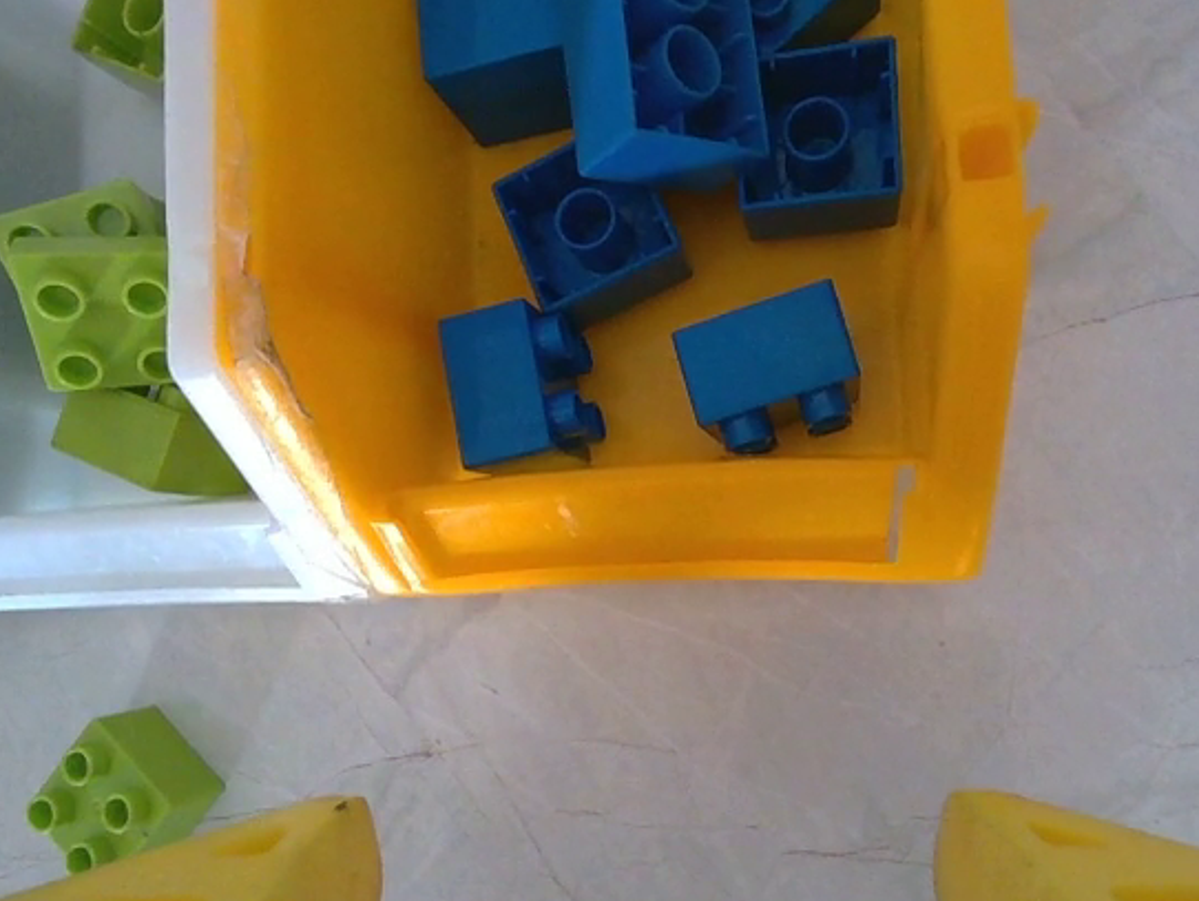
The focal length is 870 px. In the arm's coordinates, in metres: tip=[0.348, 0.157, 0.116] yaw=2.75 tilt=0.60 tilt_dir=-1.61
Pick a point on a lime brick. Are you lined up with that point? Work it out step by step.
Lime brick: at (131, 786)
Spot straight below the gripper: (759, 714)
Error right in the picture ≈ -0.150 m
Error up in the picture ≈ -0.019 m
Picture right, in the arm's axes = (cos(yaw), sin(yaw)) = (cos(2.75), sin(2.75)) = (-0.924, 0.382)
Picture up, in the arm's axes = (-sin(yaw), cos(yaw)) = (-0.382, -0.924)
Move = error right * picture right + error up * picture up = -0.150 * (-0.924, 0.382) + (-0.019) * (-0.382, -0.924) = (0.146, -0.040) m
Target = tip + move = (0.348, 0.157) + (0.146, -0.040) = (0.494, 0.117) m
Length of the move = sqrt(0.146^2 + (-0.040)^2) = 0.151 m
Lined up (within 0.02 m)? 0.151 >= 0.02, so no
